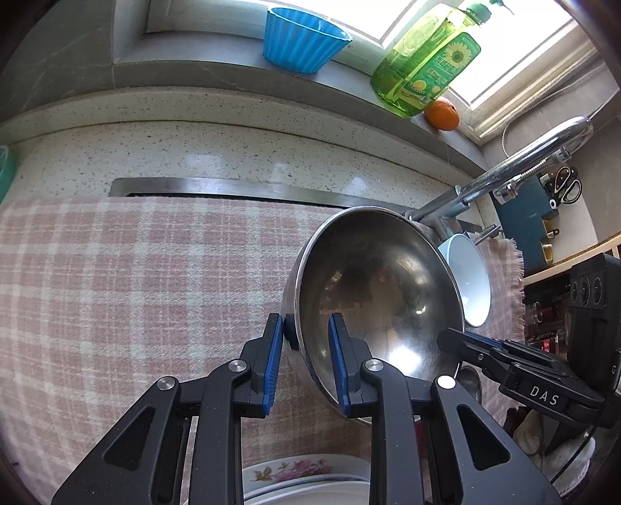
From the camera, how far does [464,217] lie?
1.467 ft

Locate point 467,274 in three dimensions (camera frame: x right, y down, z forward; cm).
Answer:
(20.7, 2.0, 25.6)

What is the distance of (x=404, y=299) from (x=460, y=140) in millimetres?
467

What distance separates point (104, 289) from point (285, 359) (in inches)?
6.06

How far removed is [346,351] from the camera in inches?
3.39

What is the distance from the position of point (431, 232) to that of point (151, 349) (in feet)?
1.139

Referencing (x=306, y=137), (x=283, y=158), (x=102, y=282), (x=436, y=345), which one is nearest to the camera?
(x=102, y=282)

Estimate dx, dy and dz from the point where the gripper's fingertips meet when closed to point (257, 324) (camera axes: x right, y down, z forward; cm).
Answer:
(-3.7, 1.6, 4.5)

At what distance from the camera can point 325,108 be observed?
275mm

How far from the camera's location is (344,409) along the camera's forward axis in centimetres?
6.5

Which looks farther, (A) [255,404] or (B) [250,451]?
(B) [250,451]

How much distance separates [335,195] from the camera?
29.2cm

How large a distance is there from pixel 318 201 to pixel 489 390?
17.45 inches

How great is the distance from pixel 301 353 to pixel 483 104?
2.321 ft

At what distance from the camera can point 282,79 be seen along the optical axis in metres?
0.225

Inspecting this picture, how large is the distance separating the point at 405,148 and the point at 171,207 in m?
0.360

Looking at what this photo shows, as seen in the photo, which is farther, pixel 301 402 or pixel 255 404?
pixel 301 402

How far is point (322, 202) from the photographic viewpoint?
0.911 feet

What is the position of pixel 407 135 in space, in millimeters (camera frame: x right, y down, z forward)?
(168, -203, 332)

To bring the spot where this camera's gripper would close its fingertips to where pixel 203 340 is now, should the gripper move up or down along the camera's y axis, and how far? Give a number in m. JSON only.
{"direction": "down", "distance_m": 0.025}

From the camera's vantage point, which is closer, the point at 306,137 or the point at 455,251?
the point at 455,251

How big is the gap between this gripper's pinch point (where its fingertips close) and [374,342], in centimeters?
6.9

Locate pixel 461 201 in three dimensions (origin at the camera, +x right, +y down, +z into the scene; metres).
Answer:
(0.197, -0.072, 0.251)

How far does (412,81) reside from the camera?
241mm

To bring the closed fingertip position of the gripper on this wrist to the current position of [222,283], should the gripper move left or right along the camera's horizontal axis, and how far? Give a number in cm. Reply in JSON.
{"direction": "left", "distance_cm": 6.4}

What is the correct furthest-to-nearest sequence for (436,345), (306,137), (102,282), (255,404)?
(306,137)
(436,345)
(102,282)
(255,404)

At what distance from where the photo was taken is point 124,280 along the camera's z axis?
142mm
